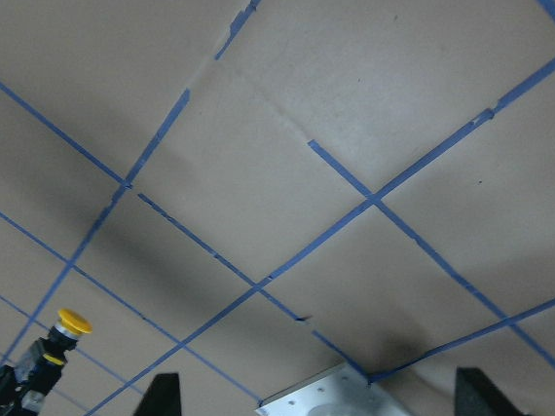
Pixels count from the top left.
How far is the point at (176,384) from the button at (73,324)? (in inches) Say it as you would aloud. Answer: Seventeen inches.
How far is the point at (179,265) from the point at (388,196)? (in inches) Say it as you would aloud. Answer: Fourteen inches.
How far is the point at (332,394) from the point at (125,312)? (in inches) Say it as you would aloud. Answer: Fifteen inches.
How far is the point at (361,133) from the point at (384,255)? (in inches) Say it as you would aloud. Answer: Seven inches.
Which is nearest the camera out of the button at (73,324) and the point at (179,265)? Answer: The button at (73,324).
